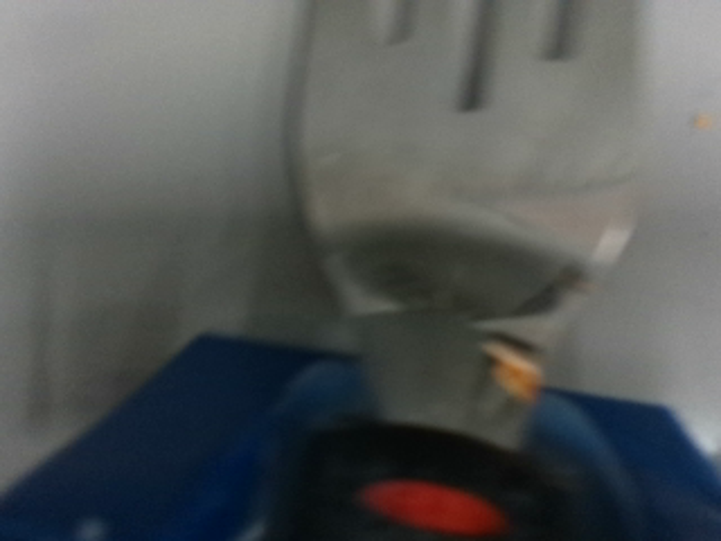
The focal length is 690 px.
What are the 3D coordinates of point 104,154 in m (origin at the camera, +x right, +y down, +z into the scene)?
(-0.038, -0.017, 0.100)

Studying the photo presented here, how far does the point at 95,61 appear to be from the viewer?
102mm

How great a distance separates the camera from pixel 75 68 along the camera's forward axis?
10.2 cm

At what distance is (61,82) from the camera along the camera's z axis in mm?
102

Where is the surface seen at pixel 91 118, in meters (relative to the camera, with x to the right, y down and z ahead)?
(-0.041, -0.022, 0.101)

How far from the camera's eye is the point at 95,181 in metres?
0.10

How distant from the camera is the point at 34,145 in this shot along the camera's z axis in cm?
10.0

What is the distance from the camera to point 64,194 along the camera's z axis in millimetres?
99

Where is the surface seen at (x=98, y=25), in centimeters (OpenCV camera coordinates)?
(-4.1, -3.6, 10.3)

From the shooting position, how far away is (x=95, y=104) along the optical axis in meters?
0.10

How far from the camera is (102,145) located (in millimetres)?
100

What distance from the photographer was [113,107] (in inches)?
3.96
